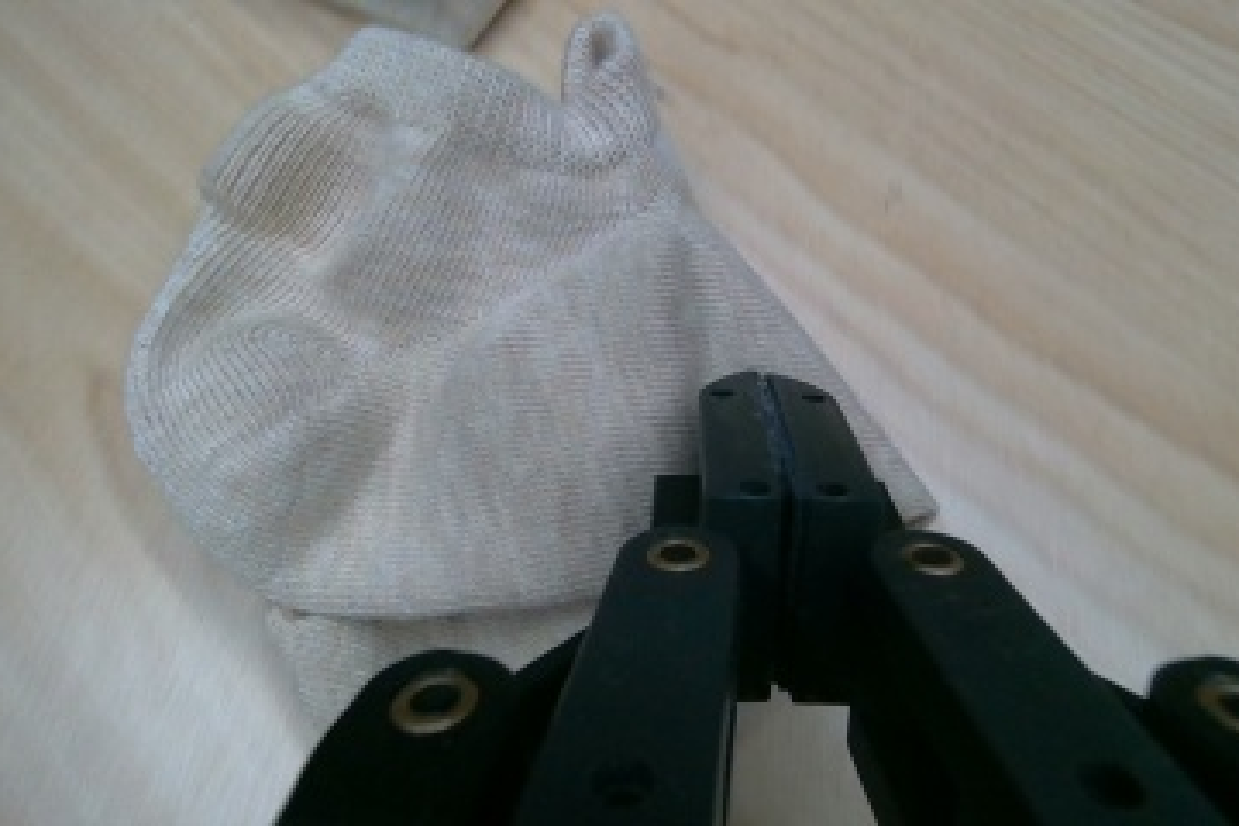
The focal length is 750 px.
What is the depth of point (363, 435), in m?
0.096
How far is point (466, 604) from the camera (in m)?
0.089
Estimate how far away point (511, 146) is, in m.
0.122
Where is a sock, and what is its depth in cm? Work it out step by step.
Location: (459, 304)
Opposite edges: (214, 552), (712, 231)
Size in the image = √((712 − 214)² + (552 − 231)²) = 592 px
Actual size ≈ 8.3 cm
Depth = focal length × actual size / size in the image = 750 × 8.3 / 592 = 10.5 cm
